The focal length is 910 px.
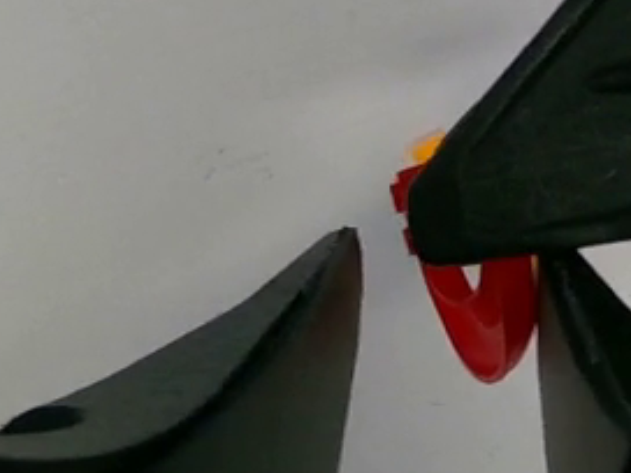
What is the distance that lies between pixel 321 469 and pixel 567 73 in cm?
6.4

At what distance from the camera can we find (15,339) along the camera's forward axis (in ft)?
1.048

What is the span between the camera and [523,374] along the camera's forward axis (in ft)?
1.251

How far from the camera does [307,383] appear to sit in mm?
110

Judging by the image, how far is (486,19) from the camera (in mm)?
393

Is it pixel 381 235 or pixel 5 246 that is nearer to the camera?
pixel 5 246

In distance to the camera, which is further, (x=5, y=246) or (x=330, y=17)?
(x=330, y=17)

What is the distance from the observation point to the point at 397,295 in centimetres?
36.6

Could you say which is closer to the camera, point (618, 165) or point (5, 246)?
point (618, 165)

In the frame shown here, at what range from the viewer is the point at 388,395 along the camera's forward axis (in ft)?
1.181

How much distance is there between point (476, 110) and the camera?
0.426 ft

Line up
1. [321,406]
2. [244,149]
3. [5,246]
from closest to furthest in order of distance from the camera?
1. [321,406]
2. [5,246]
3. [244,149]

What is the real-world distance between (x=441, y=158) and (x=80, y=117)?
0.227 meters

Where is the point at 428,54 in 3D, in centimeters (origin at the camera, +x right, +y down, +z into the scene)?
(4.8, -7.8, 38.1)

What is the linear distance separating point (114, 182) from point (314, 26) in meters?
0.099

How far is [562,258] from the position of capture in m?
0.126

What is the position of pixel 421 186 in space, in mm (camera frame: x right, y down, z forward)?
(15, -7, 130)

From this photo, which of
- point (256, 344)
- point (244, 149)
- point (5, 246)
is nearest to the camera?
point (256, 344)

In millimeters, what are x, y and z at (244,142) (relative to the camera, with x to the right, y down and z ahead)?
(-26, -36, 351)

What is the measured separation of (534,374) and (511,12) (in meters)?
0.161

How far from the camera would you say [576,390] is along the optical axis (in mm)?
83

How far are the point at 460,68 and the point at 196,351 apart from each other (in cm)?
30.8

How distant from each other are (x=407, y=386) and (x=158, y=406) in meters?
0.287
